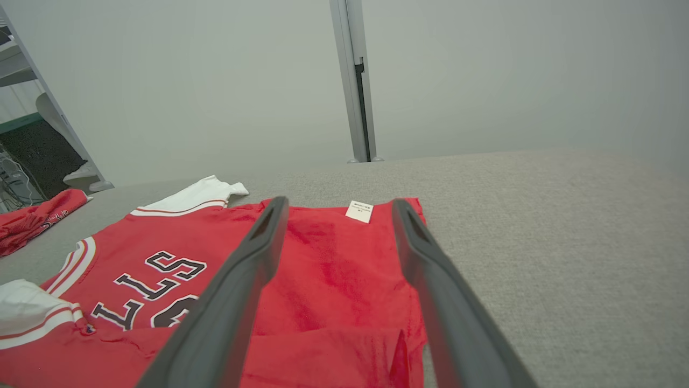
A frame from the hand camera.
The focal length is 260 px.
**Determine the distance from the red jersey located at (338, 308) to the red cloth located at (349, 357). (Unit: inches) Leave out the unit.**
1.7

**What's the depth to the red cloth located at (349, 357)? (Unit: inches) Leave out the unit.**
6.1

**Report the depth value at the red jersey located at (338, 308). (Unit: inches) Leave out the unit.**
7.7

